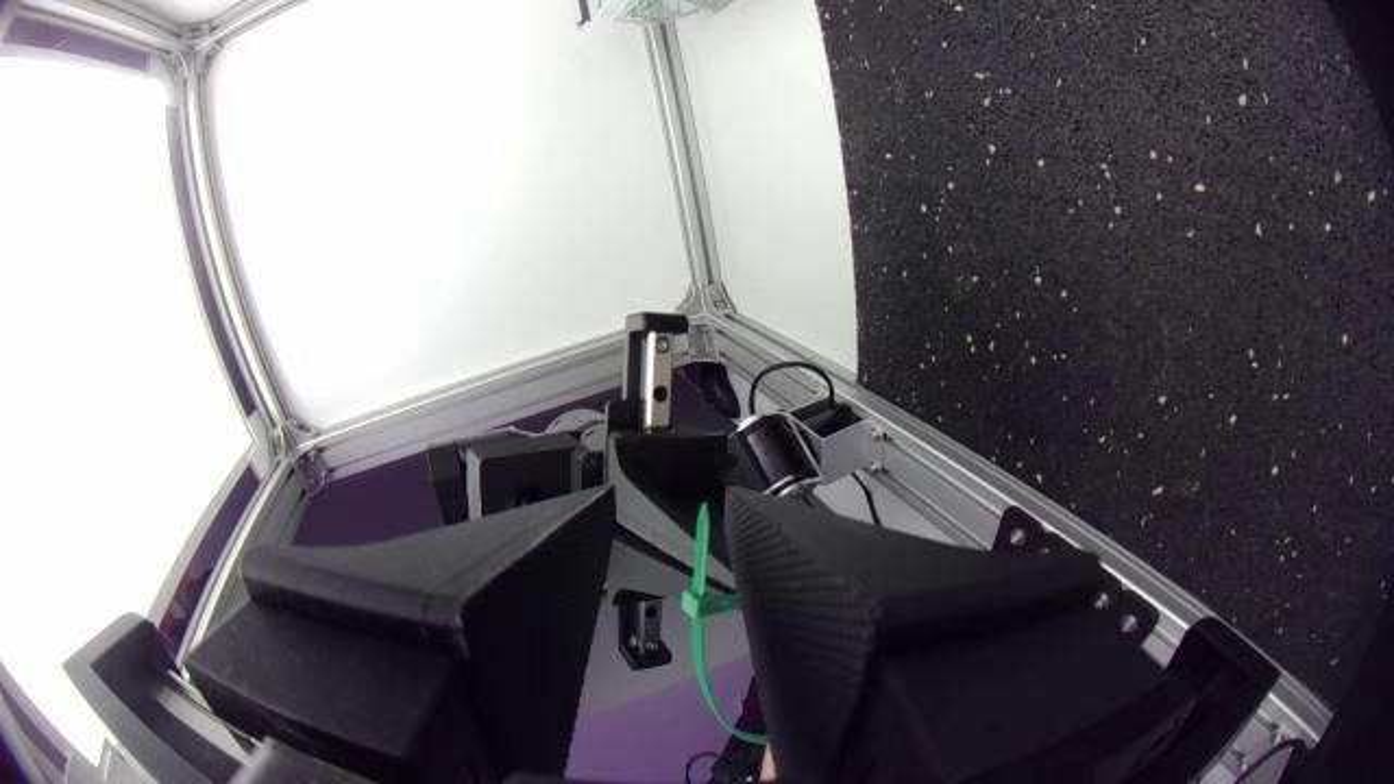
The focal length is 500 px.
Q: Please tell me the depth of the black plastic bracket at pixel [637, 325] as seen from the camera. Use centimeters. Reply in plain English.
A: Looks like 19.8 cm.
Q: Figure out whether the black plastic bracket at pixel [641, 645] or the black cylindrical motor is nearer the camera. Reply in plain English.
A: I'd say the black plastic bracket.
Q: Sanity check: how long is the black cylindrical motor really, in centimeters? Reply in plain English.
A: Best guess, 8.3 cm.
